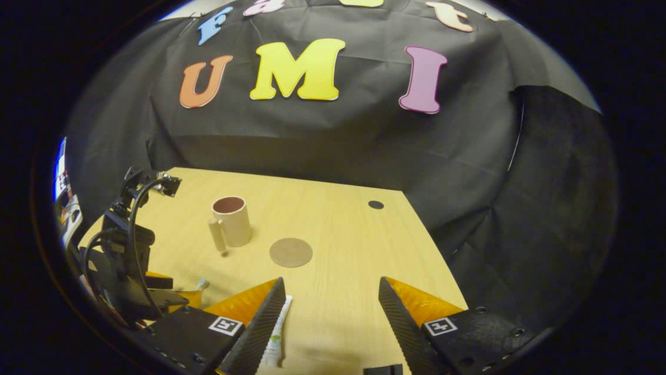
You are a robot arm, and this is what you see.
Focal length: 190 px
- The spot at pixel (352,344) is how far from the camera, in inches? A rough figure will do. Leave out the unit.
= 7
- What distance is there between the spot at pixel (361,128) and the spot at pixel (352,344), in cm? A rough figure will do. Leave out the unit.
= 67
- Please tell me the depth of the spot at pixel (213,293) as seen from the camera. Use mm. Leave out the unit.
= 234
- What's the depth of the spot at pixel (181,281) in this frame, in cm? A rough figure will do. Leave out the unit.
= 23
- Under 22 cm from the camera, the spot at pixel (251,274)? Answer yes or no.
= No
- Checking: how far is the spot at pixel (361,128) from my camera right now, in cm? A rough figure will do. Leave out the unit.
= 64
